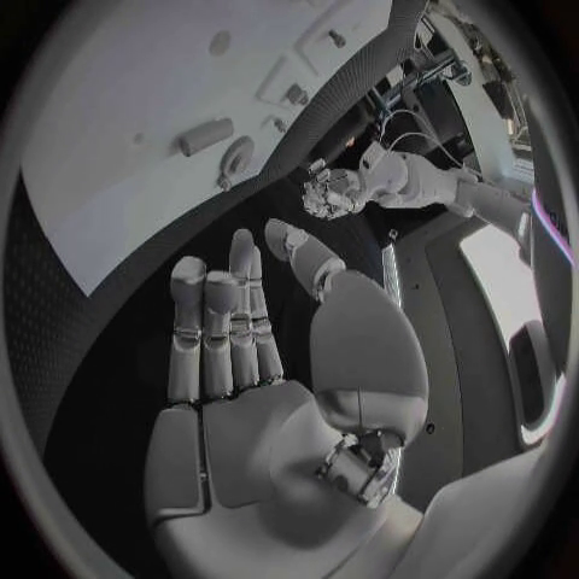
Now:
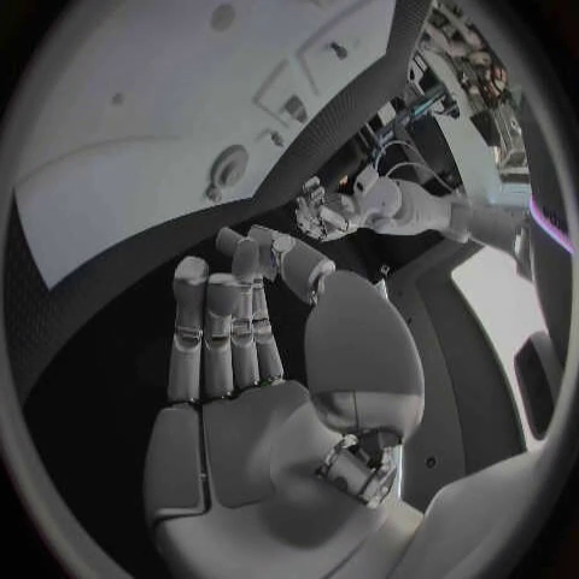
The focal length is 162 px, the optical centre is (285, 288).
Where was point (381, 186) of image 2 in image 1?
[387, 163]
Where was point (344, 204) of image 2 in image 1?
[350, 180]
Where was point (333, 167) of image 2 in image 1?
[339, 129]
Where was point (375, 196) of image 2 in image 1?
[381, 173]
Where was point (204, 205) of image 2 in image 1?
[216, 192]
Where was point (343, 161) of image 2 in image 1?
[349, 123]
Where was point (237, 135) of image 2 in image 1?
[242, 129]
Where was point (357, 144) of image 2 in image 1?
[363, 106]
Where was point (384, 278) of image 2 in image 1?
[392, 242]
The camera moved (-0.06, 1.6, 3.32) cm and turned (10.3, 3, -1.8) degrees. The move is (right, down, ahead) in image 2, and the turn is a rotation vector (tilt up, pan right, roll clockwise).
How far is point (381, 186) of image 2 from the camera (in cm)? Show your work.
Match in image 1: (387, 163)
Lens distortion: too large to triangulate
Depth ≈ 29.8 cm
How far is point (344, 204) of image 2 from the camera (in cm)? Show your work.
Match in image 1: (350, 180)
Lens distortion: too large to triangulate
Depth ≈ 33.7 cm
